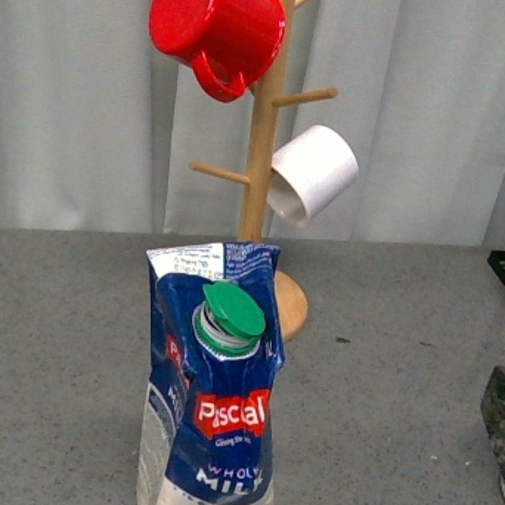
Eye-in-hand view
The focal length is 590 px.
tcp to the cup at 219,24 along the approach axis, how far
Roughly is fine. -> about 33 centimeters
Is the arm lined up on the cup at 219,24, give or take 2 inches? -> yes
